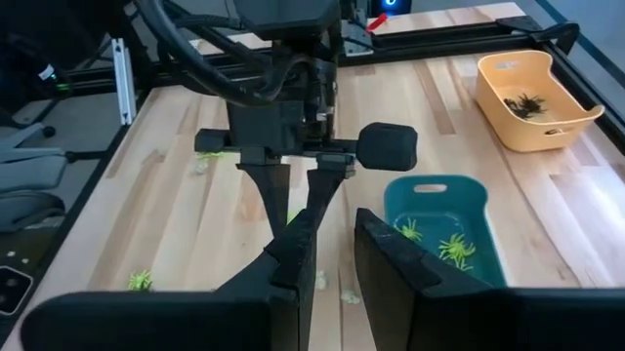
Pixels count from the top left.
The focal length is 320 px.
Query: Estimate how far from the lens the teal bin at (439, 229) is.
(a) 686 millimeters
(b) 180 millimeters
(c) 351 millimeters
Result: c
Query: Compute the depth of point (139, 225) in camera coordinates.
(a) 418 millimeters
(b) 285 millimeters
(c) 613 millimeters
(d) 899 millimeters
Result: a
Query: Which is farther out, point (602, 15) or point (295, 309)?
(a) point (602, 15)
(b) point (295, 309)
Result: a
